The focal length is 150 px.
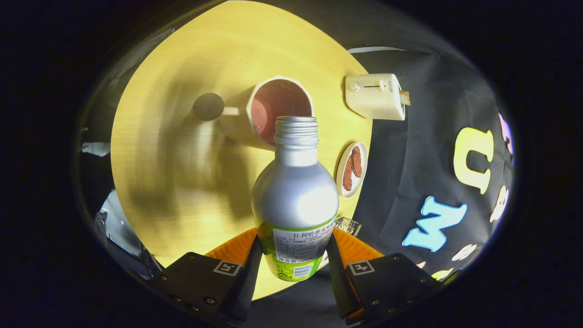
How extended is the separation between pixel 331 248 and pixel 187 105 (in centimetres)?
25.6

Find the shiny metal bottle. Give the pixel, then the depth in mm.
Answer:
(295, 196), 82 mm

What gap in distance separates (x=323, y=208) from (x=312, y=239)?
0.028 metres

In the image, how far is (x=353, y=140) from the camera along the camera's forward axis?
1.500ft

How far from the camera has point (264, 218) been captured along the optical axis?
8.9 centimetres

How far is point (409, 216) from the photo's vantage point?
20.85 inches

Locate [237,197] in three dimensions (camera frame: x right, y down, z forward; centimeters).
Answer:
(-9.3, 5.1, 22.7)

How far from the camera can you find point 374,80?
0.957ft

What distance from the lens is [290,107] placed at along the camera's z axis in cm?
16.8

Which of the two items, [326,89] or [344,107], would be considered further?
[344,107]

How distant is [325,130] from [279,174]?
301mm

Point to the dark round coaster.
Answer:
(208, 106)

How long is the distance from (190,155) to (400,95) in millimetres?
538

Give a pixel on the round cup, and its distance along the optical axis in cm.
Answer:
[280, 111], 18.4 cm

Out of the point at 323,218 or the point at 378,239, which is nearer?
the point at 323,218

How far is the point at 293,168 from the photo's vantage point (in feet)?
0.290

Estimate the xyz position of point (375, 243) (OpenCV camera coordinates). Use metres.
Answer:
(0.445, 0.463, 0.636)

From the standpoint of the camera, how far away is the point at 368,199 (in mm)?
681

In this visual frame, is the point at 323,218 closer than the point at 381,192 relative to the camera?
Yes

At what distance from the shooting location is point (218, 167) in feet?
0.653
